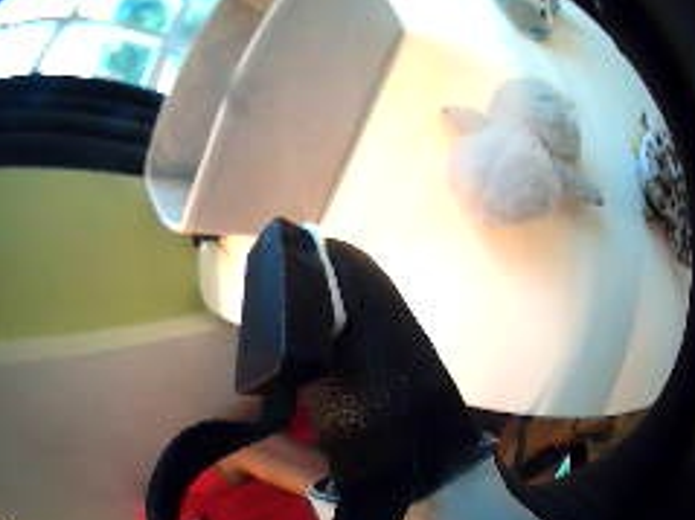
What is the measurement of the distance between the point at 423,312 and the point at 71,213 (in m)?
0.606

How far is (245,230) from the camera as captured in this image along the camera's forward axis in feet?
0.648

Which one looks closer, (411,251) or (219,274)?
(411,251)

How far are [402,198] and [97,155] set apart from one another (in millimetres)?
669

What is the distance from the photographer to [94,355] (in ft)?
0.608

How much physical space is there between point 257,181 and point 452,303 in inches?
8.54

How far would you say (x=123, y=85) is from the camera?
32.0cm

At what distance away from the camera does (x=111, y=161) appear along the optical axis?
0.313m

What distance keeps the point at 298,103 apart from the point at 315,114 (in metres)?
0.024

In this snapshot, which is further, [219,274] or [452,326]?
[219,274]

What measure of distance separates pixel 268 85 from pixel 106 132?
1.933 feet

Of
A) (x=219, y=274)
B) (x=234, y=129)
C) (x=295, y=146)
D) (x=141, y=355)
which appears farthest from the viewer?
(x=219, y=274)

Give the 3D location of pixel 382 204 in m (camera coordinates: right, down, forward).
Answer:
(0.039, -0.059, 0.248)

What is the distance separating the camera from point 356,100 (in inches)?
8.36

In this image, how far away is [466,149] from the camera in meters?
0.206

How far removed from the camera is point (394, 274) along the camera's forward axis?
0.818ft

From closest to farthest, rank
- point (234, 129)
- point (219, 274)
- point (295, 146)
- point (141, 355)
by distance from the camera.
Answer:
1. point (234, 129)
2. point (295, 146)
3. point (141, 355)
4. point (219, 274)

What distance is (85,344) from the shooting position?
19.5 cm

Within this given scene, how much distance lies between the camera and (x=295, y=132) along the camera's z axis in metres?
0.179

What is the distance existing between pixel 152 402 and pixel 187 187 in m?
0.406

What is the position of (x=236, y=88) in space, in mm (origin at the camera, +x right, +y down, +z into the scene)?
(-70, -125, 120)

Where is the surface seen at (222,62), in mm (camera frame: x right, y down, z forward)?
(-176, -329, 243)

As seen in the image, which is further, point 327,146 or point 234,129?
point 327,146
